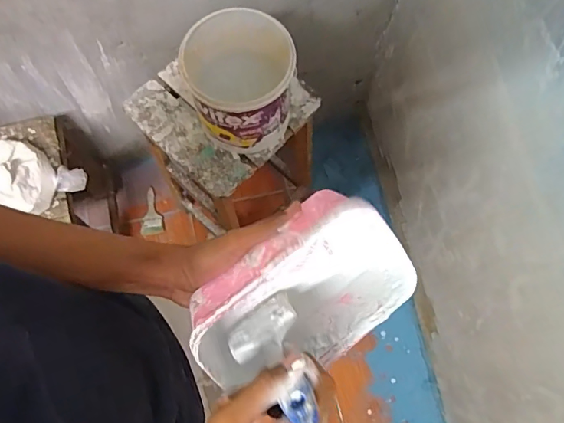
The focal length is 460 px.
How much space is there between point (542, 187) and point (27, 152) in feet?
3.460

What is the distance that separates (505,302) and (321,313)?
0.615 m

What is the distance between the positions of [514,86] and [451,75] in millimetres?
188

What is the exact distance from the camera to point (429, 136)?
1.048m

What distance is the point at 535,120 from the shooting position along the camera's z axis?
2.299 ft

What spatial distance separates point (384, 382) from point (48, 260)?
48.97 inches

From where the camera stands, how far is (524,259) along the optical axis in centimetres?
81.0

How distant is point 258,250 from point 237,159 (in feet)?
1.629

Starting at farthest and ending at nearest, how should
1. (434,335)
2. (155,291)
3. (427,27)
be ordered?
1. (434,335)
2. (427,27)
3. (155,291)

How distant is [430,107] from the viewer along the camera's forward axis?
3.375 feet

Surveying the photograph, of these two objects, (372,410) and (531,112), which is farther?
(372,410)

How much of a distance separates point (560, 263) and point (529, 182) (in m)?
0.137

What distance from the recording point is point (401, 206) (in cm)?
135.0

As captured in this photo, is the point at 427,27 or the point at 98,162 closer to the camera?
the point at 427,27

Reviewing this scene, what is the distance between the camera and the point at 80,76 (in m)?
1.107

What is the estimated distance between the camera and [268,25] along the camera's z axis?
2.553ft

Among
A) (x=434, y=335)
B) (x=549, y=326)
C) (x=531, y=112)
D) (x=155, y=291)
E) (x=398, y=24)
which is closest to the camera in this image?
(x=155, y=291)

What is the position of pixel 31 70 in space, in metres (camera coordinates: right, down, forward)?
(-0.575, -0.322, 1.045)

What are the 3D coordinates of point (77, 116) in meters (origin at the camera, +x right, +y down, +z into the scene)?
(-0.561, -0.262, 1.253)

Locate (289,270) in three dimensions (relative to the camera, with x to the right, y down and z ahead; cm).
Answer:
(0.7, 5.8, 44.2)

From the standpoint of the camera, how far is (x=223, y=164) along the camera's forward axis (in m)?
0.872

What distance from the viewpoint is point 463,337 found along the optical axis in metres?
1.091
